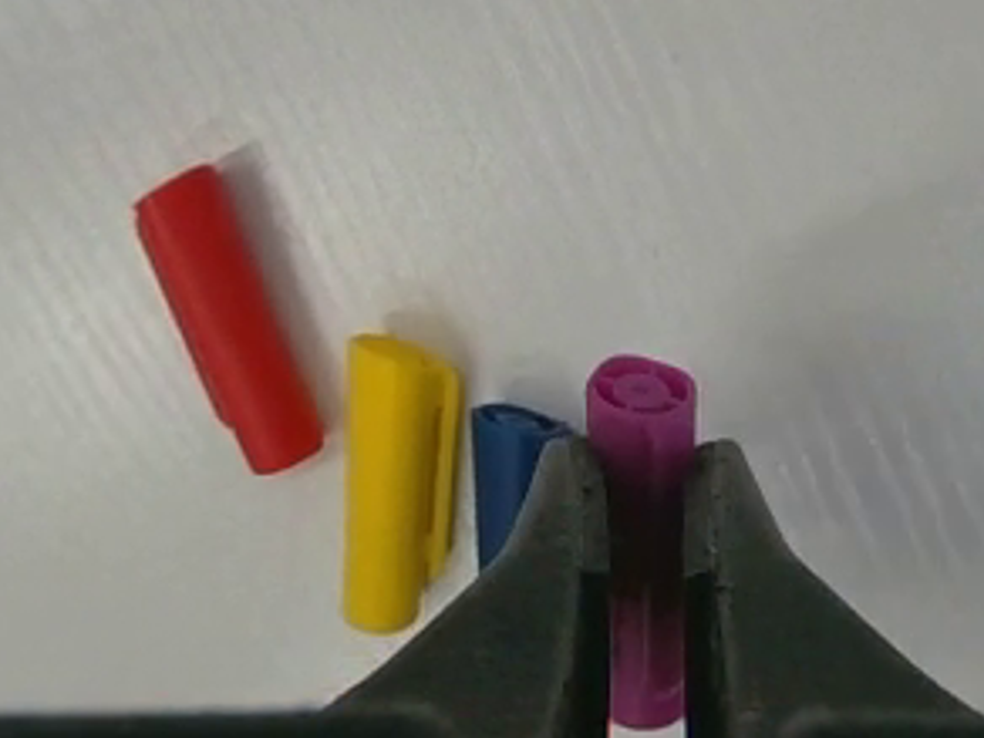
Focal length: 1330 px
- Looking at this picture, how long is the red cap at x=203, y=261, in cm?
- Along its longest axis, the red cap at x=203, y=261 measures 4.1 cm.
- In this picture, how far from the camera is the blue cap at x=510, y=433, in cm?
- The distance from the camera to the blue cap at x=510, y=433 is 17.4 cm.
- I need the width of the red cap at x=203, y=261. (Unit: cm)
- Measured across, the red cap at x=203, y=261 comes to 1.1 cm.
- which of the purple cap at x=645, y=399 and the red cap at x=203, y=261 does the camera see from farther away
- Of the purple cap at x=645, y=399 and the red cap at x=203, y=261, the more remote from the camera is the red cap.
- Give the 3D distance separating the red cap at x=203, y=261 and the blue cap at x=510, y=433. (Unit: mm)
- distance from the red cap at x=203, y=261 to the blue cap at x=510, y=433 is roughly 46 mm
